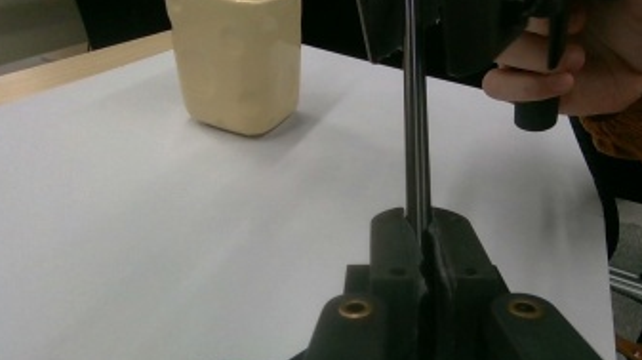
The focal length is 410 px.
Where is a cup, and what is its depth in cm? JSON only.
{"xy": [235, 23], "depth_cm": 29.5}
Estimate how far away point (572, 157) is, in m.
0.41
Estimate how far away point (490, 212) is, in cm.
32.1
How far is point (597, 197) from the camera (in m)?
0.36
